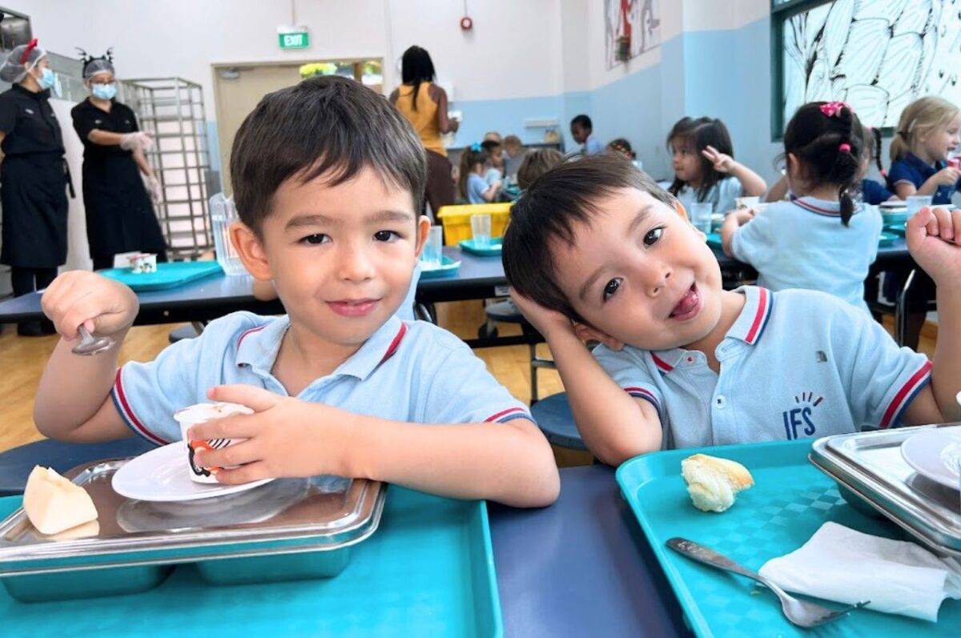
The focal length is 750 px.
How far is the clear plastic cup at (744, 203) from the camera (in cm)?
258.6
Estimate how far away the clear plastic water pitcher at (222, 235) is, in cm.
212.1
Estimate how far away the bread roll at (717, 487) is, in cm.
65.3
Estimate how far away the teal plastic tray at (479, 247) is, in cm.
234.8
